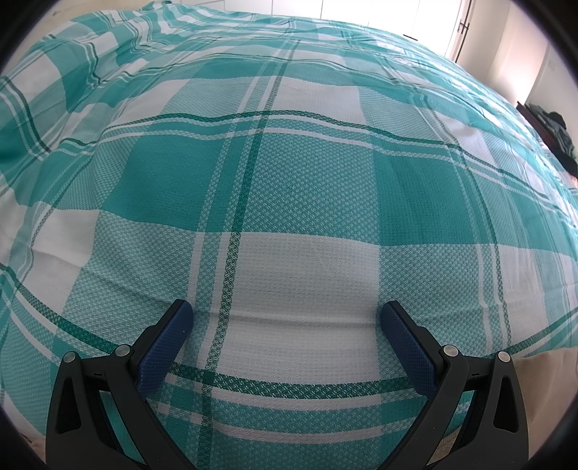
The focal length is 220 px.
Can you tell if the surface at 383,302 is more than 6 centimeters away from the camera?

yes

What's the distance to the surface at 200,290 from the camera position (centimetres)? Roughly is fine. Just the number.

9

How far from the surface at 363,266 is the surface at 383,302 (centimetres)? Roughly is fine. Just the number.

2

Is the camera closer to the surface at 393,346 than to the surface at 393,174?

yes

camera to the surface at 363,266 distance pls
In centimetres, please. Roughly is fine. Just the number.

10

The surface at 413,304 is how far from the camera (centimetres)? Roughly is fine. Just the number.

9

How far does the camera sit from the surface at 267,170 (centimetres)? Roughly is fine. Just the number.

12

